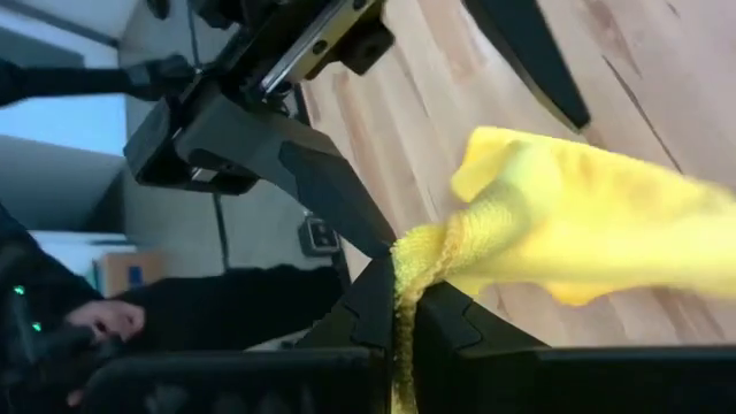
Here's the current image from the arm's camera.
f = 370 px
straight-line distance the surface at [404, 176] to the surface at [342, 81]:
19 cm
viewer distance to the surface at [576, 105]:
10 cm
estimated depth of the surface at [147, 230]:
315 cm
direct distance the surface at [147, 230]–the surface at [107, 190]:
98 cm
